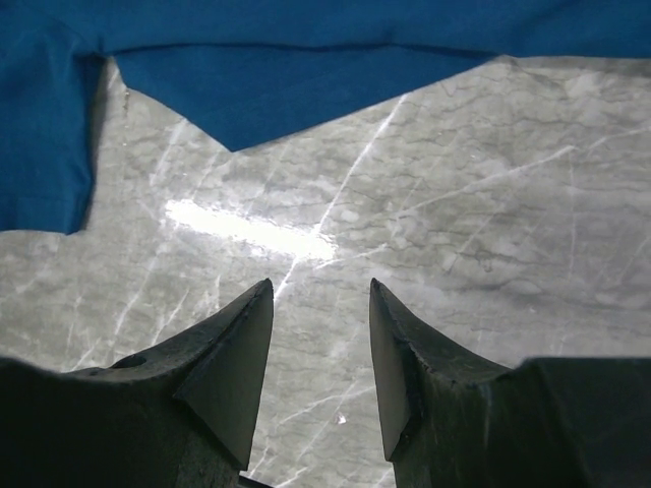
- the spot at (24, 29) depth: 25.0 centimetres
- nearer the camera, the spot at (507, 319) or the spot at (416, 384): the spot at (416, 384)
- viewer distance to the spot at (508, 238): 21.3 centimetres
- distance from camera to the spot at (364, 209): 22.7 centimetres
